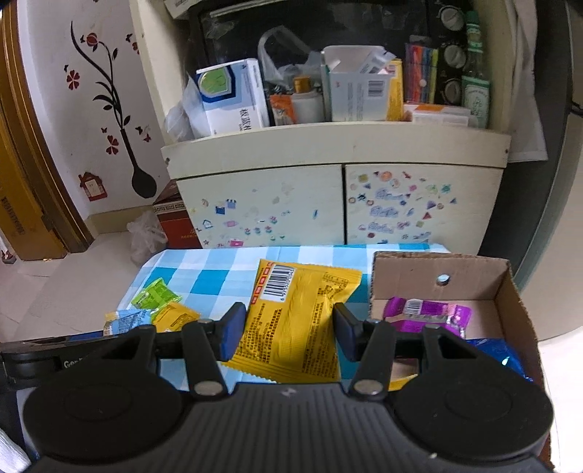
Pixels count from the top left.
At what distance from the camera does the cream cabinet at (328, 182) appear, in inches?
~14.9 inches.
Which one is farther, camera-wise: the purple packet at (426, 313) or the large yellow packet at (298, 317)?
The purple packet.
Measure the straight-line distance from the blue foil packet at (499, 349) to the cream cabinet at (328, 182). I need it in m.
~0.308 metres.
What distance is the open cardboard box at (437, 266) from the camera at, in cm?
~29.1 centimetres.
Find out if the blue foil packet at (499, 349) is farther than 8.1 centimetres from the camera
Yes.
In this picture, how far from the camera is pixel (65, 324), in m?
~0.738 metres.
